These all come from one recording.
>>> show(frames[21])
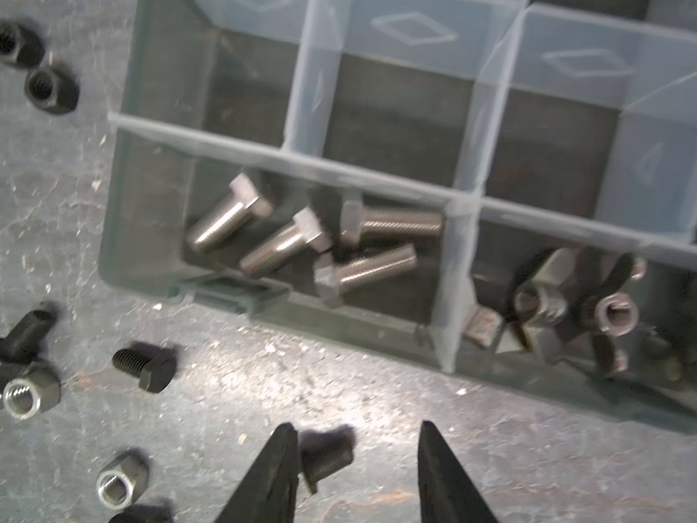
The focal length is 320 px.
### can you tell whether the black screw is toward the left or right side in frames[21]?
left

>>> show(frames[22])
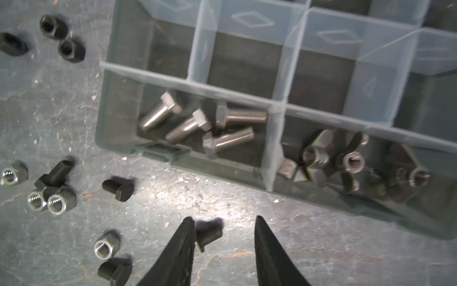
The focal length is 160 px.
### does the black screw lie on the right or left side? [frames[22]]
left

